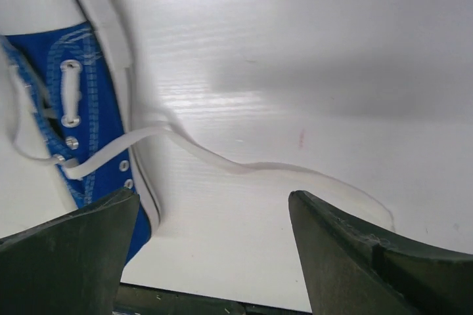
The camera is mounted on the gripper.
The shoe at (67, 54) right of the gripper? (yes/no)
No.
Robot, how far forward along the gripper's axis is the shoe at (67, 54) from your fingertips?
Roughly 7.3 centimetres.
